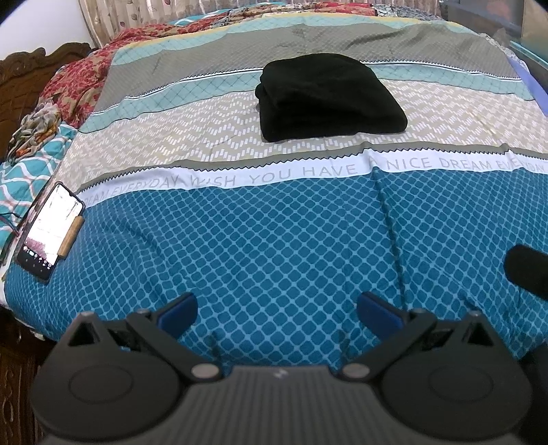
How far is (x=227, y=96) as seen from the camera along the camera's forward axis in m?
0.48

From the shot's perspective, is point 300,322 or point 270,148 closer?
point 300,322

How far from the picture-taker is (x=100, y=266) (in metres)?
0.25

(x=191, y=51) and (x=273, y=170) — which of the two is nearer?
(x=273, y=170)

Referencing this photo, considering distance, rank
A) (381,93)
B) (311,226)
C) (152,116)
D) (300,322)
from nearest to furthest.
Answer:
(300,322) → (311,226) → (381,93) → (152,116)

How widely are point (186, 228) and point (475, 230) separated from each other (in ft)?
1.01

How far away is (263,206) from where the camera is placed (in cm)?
27.2

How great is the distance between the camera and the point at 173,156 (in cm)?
35.5

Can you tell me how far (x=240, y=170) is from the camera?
0.32 meters

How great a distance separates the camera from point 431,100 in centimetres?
37.3

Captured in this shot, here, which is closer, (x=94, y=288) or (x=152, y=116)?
(x=94, y=288)

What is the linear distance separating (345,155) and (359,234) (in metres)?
0.13

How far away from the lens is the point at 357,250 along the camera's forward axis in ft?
0.72

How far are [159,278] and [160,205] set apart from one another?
11.3 centimetres

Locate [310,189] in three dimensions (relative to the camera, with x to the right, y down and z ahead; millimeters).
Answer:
(32, -48, 276)

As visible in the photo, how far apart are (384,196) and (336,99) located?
160 millimetres

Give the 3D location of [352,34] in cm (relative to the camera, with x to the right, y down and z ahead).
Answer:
(18.7, -51.3, 49.1)

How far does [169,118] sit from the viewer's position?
46.6 cm

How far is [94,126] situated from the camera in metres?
0.53

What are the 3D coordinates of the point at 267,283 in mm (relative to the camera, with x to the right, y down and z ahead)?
(-11, 44, 217)

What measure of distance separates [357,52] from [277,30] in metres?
0.24

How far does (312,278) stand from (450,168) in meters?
0.22

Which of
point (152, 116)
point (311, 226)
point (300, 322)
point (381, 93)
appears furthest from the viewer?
point (152, 116)
